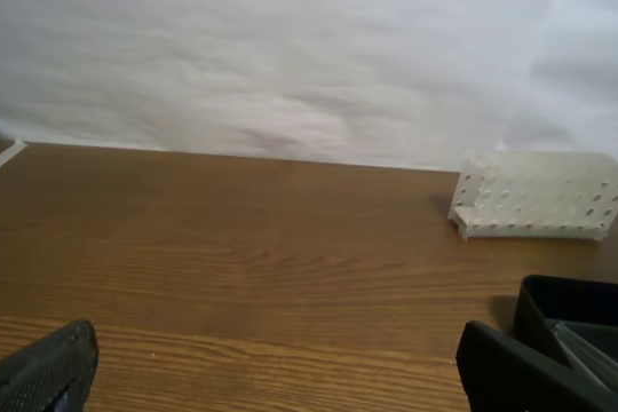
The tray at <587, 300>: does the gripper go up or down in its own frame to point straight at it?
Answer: Down
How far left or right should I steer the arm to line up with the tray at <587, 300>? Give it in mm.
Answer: Right: 262 mm
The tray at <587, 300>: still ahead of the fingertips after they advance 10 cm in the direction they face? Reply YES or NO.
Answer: YES
